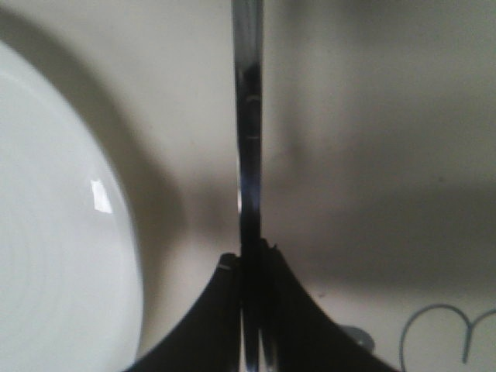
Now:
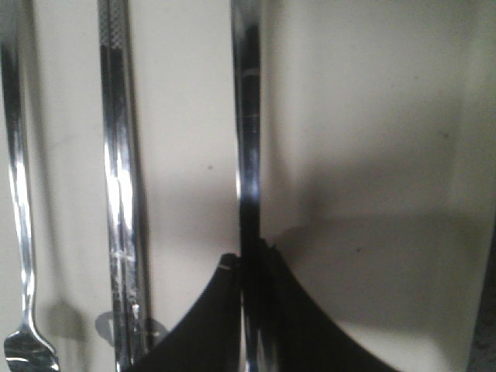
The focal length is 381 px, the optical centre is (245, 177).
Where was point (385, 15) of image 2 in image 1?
out of view
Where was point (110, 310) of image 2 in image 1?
hidden
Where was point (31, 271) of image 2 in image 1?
hidden
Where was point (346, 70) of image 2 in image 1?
out of view
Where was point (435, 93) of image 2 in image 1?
out of view
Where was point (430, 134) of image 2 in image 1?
out of view
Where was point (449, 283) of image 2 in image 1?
out of view
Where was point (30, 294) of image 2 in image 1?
hidden
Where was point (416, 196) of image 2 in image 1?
out of view
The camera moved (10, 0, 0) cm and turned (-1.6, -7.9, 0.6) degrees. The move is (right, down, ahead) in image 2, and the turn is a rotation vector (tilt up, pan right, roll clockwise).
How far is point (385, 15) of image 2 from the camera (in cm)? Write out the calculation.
In image 1: out of view, so can't triangulate
Depth by eye ≈ 10.6 cm
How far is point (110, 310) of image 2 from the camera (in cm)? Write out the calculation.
In image 1: hidden, so can't triangulate
Depth by eye ≈ 15.0 cm
